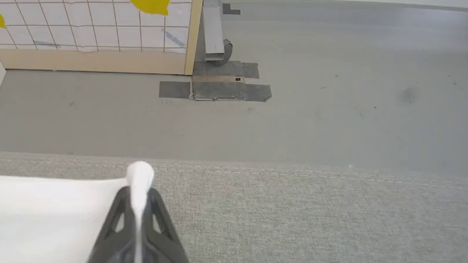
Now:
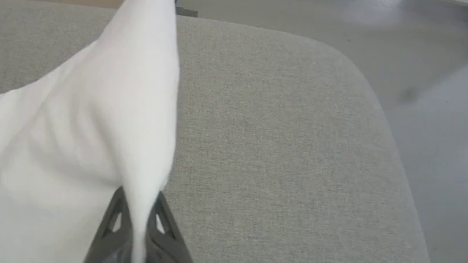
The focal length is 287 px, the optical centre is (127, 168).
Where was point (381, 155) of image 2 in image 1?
out of view
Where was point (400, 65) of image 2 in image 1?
out of view
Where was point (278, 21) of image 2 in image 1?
[360, 67]
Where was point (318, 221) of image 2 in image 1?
out of view
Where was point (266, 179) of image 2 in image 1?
out of view
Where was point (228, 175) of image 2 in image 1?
out of view
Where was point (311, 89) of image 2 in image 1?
out of view
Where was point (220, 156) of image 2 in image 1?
out of view
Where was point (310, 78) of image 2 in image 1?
out of view
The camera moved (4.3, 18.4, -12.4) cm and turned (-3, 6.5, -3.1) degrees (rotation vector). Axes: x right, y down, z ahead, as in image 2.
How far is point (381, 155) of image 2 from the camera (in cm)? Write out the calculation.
In image 1: out of view, so can't triangulate
Depth by eye ≈ 24.6 cm
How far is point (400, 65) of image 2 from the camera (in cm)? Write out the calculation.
In image 1: out of view, so can't triangulate
Depth by eye ≈ 77.6 cm
